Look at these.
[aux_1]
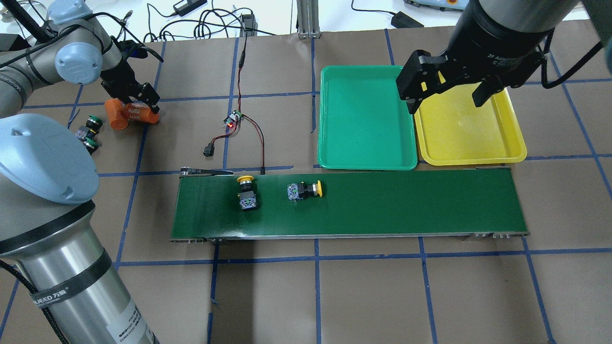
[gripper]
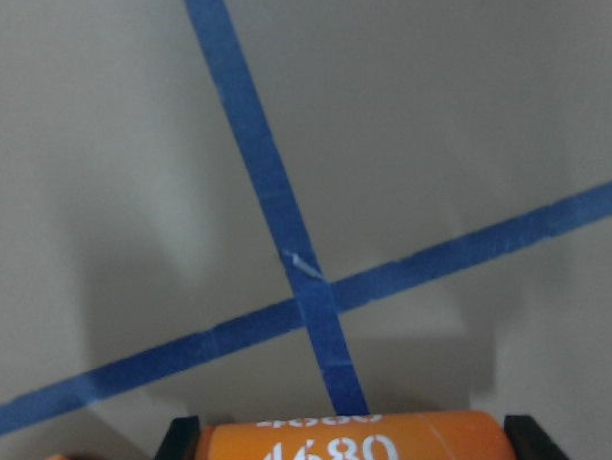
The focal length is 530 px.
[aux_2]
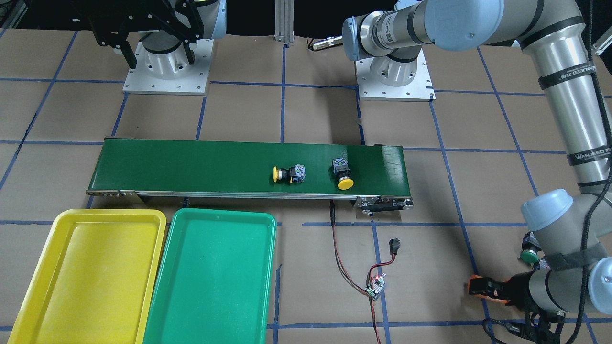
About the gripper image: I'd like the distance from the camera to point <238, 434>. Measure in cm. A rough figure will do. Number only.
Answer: 13
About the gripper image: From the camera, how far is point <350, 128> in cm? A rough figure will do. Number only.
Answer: 15
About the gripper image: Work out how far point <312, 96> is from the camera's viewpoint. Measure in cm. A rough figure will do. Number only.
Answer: 15
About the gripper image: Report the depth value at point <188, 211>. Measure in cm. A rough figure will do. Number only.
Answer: 15
